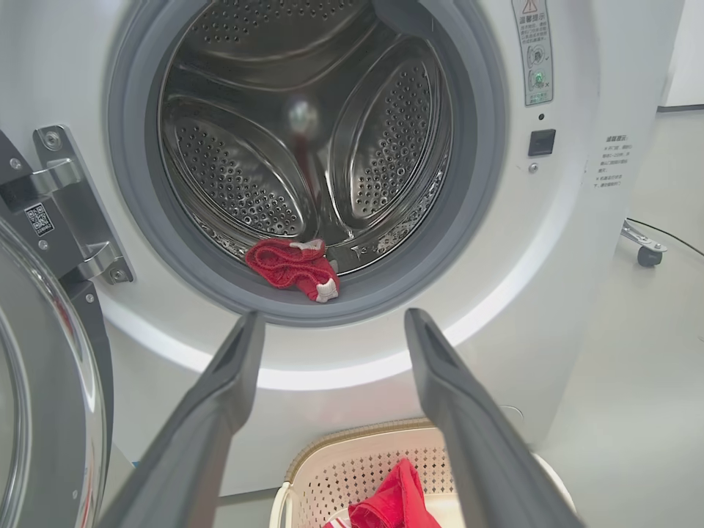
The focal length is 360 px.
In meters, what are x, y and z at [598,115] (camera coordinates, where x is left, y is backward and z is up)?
(-0.190, -0.286, 0.115)

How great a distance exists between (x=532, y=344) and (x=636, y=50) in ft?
0.911

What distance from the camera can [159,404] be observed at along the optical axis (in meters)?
0.366

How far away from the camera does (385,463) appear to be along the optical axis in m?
0.441

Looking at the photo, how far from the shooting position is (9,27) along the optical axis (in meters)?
0.199

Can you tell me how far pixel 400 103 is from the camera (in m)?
0.520

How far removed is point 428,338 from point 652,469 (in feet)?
2.055

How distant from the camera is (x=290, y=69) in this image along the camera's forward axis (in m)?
0.495

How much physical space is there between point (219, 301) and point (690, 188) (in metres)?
1.724

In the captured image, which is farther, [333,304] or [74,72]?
[333,304]

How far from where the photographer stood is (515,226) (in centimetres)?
34.3

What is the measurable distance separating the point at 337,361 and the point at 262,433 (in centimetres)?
12.6

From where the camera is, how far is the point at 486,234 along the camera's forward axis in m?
0.344

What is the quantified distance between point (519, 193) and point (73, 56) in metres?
0.358

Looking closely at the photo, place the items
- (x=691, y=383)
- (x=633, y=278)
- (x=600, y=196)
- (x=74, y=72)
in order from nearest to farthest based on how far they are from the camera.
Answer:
(x=74, y=72) < (x=600, y=196) < (x=691, y=383) < (x=633, y=278)

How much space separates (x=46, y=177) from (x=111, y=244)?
0.239 ft

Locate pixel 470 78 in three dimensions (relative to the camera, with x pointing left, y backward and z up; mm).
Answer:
(-87, -270, 137)

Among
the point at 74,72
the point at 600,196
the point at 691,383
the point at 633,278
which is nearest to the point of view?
the point at 74,72

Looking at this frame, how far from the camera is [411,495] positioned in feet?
1.326

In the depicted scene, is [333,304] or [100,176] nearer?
[100,176]

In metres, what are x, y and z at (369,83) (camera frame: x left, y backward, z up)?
(-0.024, -0.508, 0.256)

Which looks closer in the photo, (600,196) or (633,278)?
(600,196)

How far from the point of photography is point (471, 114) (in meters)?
0.291
